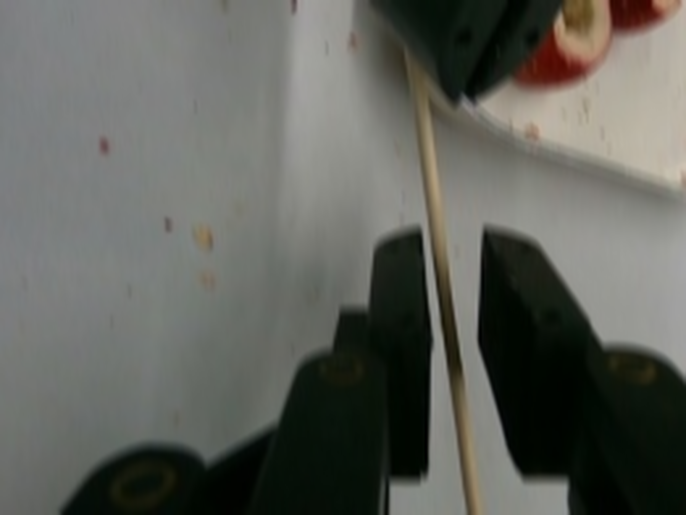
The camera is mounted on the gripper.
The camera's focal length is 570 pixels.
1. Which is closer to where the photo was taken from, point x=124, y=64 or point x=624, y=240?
Point x=124, y=64.
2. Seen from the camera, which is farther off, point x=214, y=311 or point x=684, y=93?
Point x=684, y=93.
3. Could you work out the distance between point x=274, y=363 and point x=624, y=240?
12.2 cm.
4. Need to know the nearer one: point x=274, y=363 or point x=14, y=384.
Point x=14, y=384.
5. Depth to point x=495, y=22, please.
7.0 cm.
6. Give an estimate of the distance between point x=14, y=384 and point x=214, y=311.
3.3 cm.
